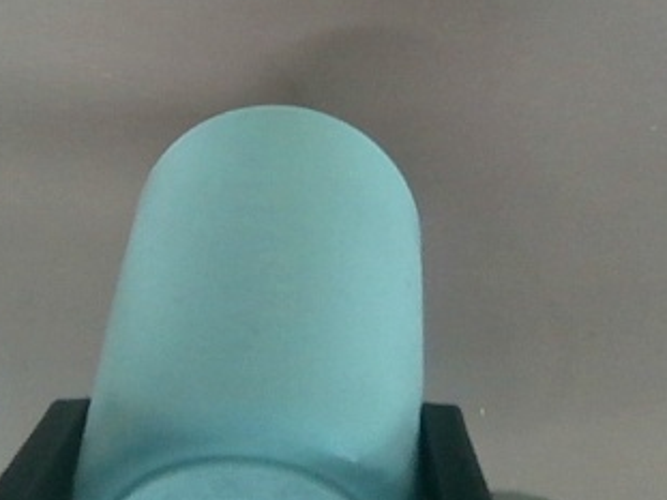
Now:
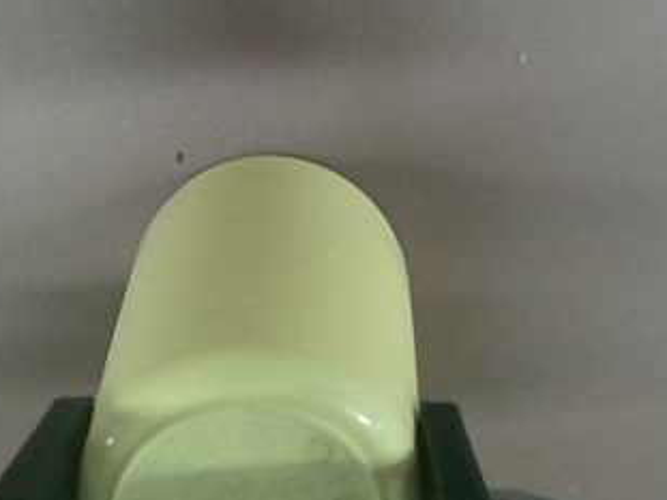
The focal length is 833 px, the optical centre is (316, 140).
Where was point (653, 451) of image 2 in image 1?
out of view
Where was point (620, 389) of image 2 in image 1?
out of view
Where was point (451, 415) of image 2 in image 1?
on the gripper
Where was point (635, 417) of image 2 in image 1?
out of view
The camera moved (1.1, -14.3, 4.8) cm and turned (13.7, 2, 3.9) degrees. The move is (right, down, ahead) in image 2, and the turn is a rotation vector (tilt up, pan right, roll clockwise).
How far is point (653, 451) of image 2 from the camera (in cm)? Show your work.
Same point in image 1: out of view, so can't triangulate
Depth ≈ 22.4 cm
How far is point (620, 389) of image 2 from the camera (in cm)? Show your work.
Same point in image 1: out of view, so can't triangulate
Depth ≈ 22.0 cm
